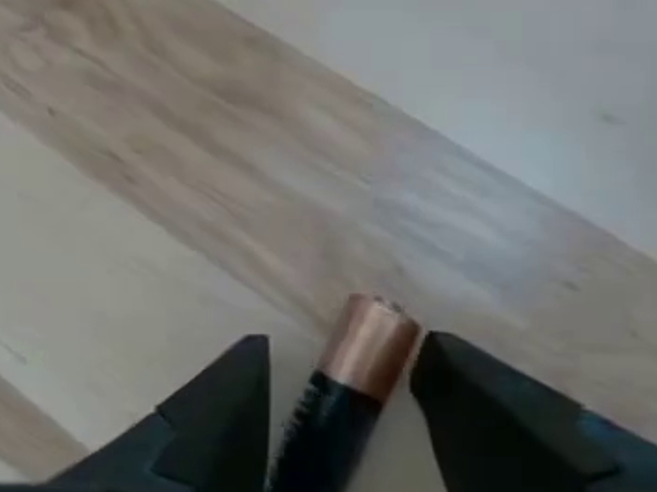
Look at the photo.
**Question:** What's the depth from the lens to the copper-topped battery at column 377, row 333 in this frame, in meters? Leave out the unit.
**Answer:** 0.096

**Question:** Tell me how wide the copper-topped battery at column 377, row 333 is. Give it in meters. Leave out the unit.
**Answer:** 0.013

